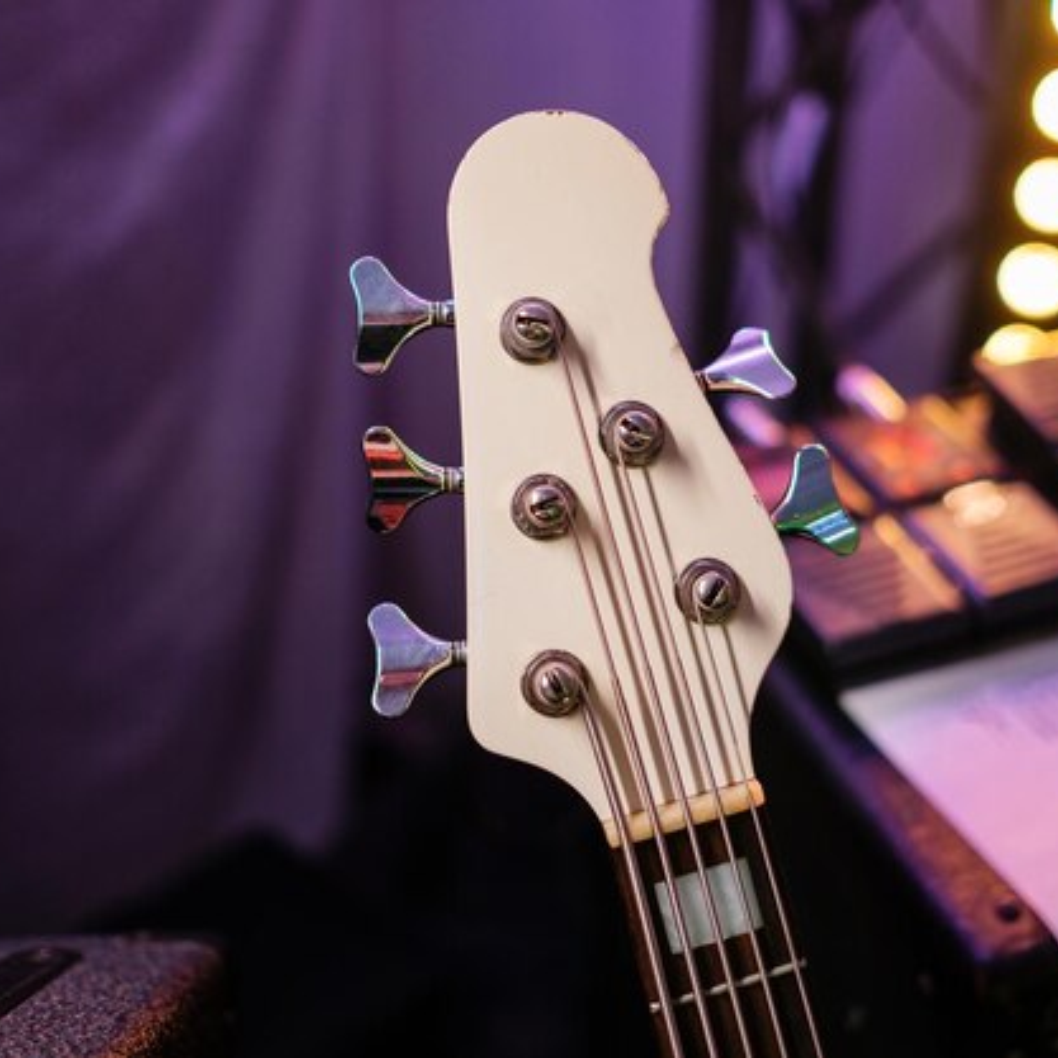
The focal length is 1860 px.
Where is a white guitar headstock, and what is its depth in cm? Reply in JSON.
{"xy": [592, 488], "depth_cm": 54.8}
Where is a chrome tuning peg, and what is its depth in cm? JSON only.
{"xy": [389, 315], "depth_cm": 53.0}
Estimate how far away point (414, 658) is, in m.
0.55
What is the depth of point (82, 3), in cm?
74.8
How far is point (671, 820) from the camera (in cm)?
55.9
